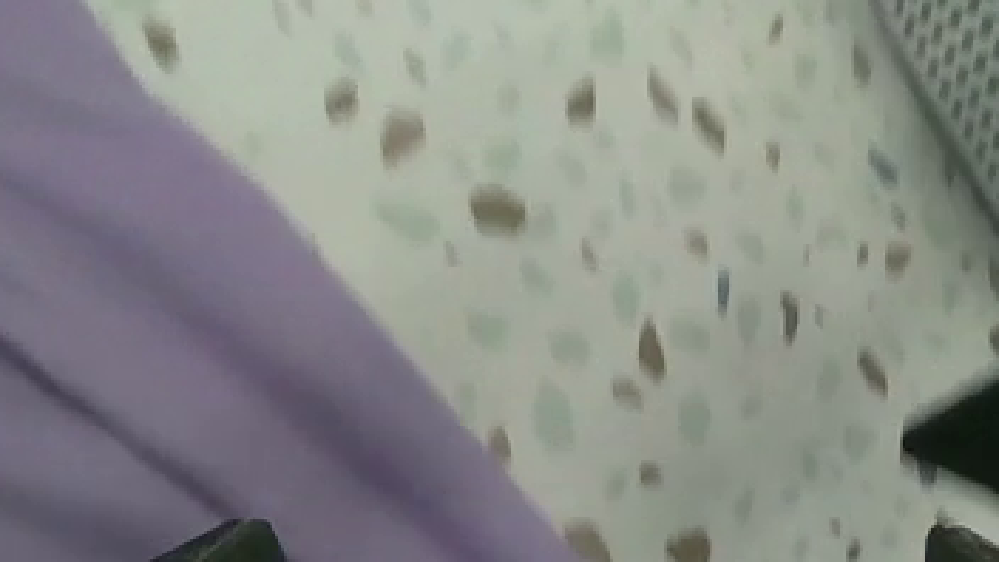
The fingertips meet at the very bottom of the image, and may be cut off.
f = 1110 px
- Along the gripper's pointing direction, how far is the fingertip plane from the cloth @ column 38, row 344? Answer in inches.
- 3.8 in ahead.
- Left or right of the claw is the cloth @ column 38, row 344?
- left
